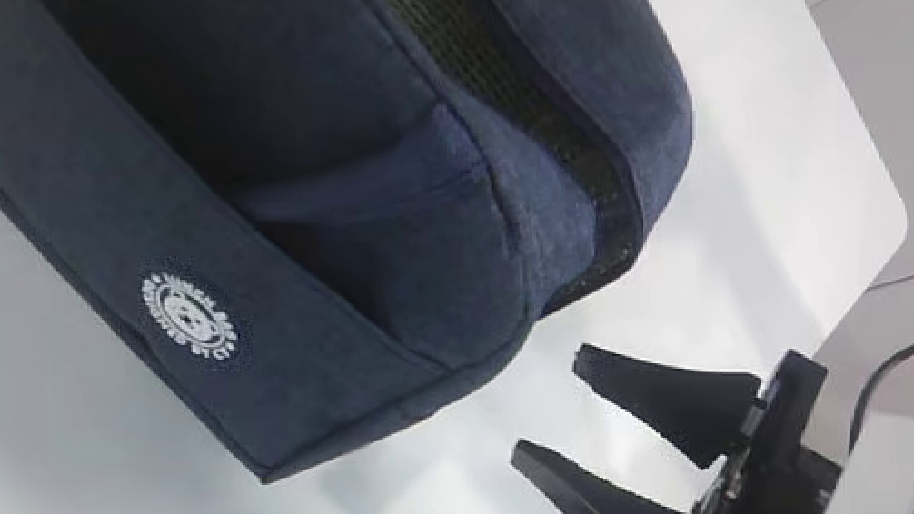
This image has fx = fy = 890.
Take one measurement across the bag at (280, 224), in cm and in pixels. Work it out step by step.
Real size ≈ 22.6 cm
Opposite edges: (13, 224), (653, 224)
Apparent size = 653 - 13 = 640 px
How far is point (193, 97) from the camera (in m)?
0.242
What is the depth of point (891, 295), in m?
1.461
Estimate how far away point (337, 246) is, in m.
0.251
